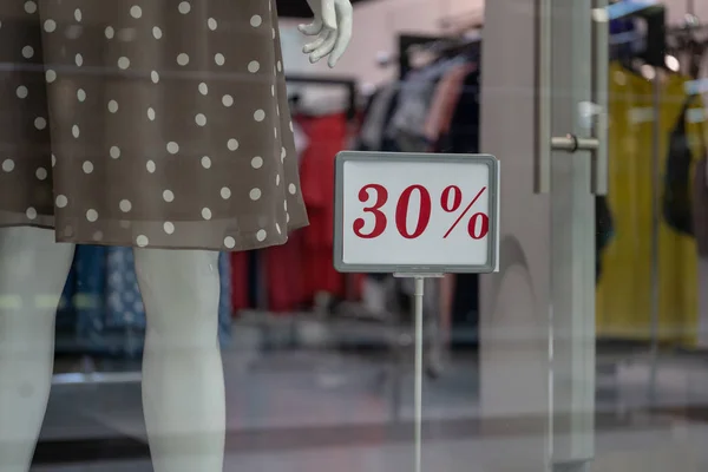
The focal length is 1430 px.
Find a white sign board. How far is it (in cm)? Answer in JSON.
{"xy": [415, 212], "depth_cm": 194.4}
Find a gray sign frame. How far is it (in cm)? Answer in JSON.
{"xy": [412, 159], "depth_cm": 196.2}
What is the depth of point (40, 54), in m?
1.864
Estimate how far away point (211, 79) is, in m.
1.860
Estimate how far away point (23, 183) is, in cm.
184.3
